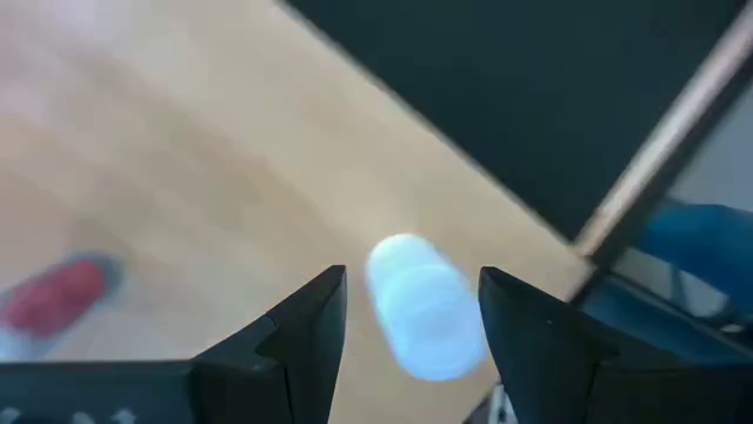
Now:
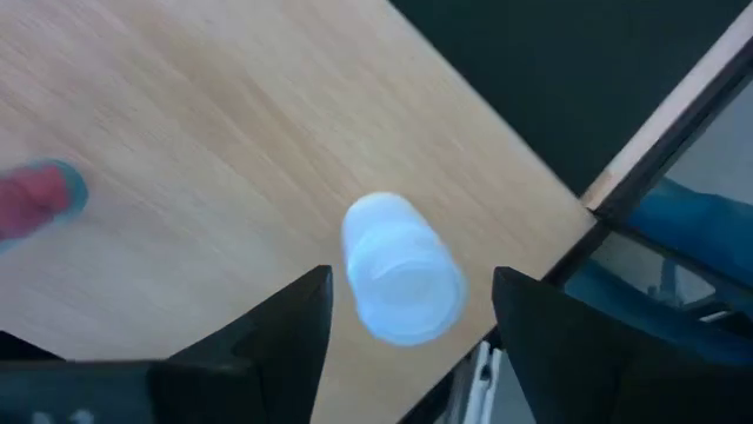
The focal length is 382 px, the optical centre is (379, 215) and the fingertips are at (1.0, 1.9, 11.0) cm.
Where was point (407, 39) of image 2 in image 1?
[399, 118]
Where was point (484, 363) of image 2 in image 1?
[498, 406]
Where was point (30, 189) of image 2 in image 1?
[67, 281]
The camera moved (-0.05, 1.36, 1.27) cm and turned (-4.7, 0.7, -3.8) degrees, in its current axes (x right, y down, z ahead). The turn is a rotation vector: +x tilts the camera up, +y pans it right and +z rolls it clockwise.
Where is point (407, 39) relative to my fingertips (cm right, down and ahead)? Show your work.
Same point in image 1: (399, 118)
Lens distortion: small
Corrected for the turn = (399, 118) rotated by (4.7, -0.7, 3.8) degrees = (402, 85)
Disparity in y = 85 - 39 = 46 px
Pixels from centre = 85 - 215 = -130 px
Depth = (focal length · move down - pixels from centre · move ahead) / disparity = (382 · 1.36 - (-130) · 1.27) / 46 = (519.52 - (-165.1)) / 46 = 684.62 / 46 = 14.9 cm
Right of the camera = (x - centre x) · depth / focal length = (407 - 379) · 14.9 / 382 = 1.1 cm
Down from the camera = (y - centre y) · depth / focal length = (39 - 215) · 14.9 / 382 = -6.9 cm
Offset = (right, down, depth) - fingertips = (1.1, -6.9, 14.9) - (1.0, 1.9, 11.0) = (0.1, -8.8, 3.9) cm
Between the fingers? no
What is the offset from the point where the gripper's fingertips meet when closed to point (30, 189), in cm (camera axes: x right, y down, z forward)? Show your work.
Same point in image 1: (67, 281)
Lens distortion: small
Corrected for the turn = (67, 281) rotated by (4.7, -0.7, 3.8) degrees = (59, 229)
Disparity in y = 229 - 189 = 40 px
Pixels from centre = 229 - 215 = 14 px
Depth = (focal length · move down - pixels from centre · move ahead) / disparity = (382 · 1.36 - 14 · 1.27) / 40 = (519.52 - 17.78) / 40 = 501.74 / 40 = 12.5 cm
Right of the camera ≈ -11.6 cm
Down from the camera ≈ -0.9 cm
Offset = (right, down, depth) - fingertips = (-11.6, -0.9, 12.5) - (1.0, 1.9, 11.0) = (-12.6, -2.8, 1.5) cm
Between the fingers? no
